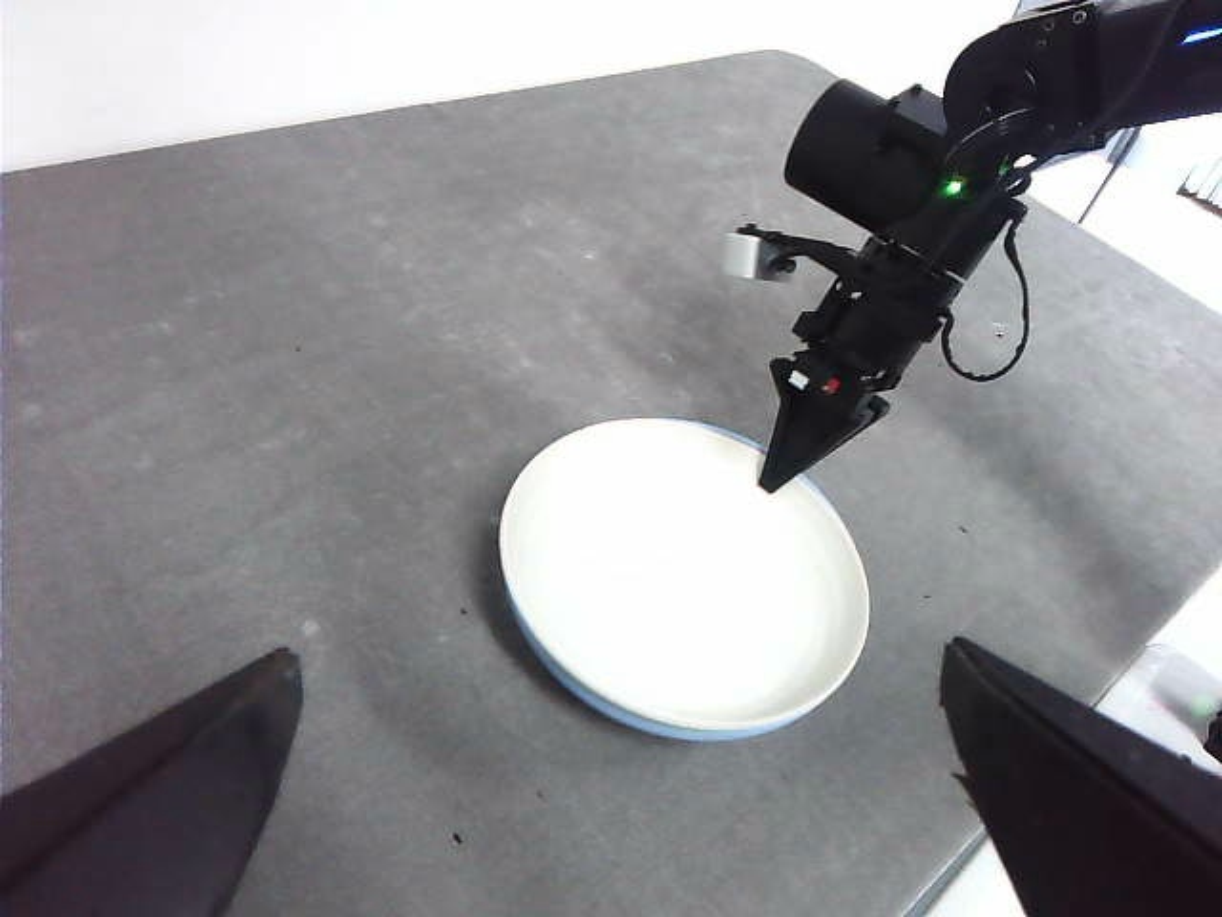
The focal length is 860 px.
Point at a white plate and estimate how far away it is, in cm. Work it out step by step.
Position in the image: (669, 575)
Edge pixels: (503, 579), (865, 579)
Size in pixels = 865 − 503 = 362 px
Actual size ≈ 20.8 cm
Depth = focal length × actual size ÷ size in pixels = 860 × 20.8 ÷ 362 = 49.4 cm
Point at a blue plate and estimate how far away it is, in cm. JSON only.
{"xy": [577, 686], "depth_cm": 43.0}
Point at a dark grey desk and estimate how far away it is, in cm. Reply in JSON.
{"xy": [285, 344], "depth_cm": 59.9}
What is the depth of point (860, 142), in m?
0.432
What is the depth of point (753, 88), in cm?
104.5
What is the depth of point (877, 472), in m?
0.622
